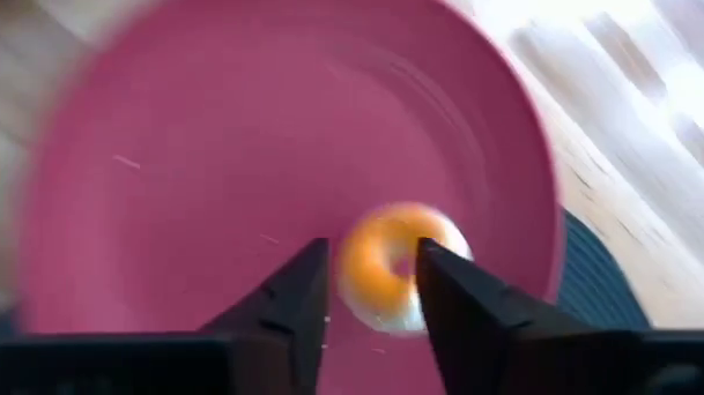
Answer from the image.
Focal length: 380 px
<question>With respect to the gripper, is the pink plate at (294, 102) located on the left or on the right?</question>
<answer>left</answer>
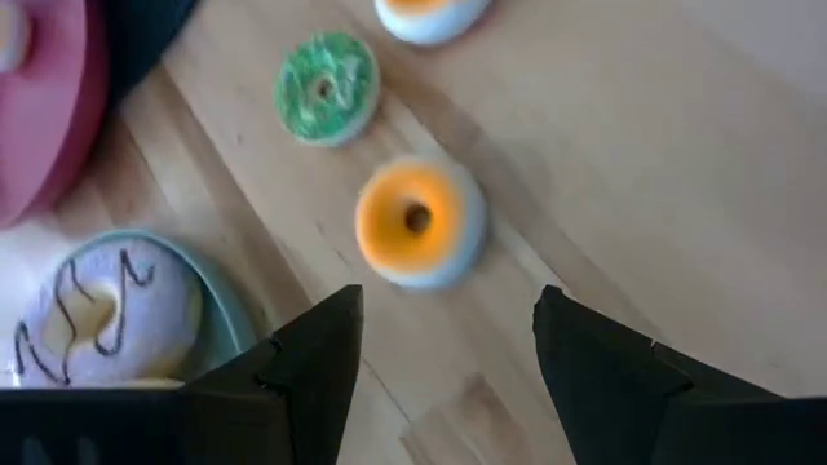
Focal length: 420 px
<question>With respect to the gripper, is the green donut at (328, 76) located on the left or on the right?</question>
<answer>left</answer>
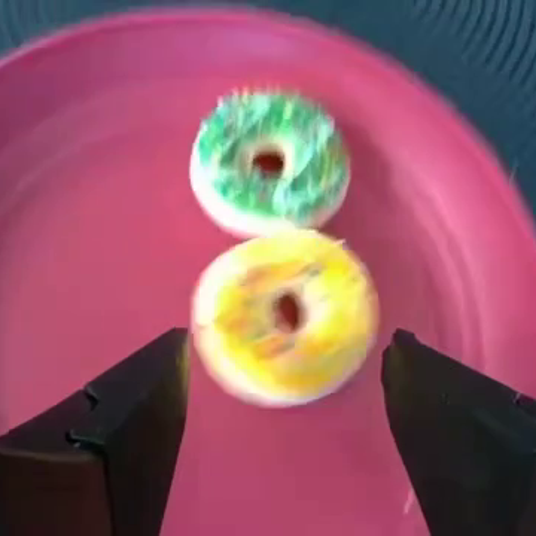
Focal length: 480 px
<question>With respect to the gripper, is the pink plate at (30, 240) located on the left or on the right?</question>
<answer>left</answer>
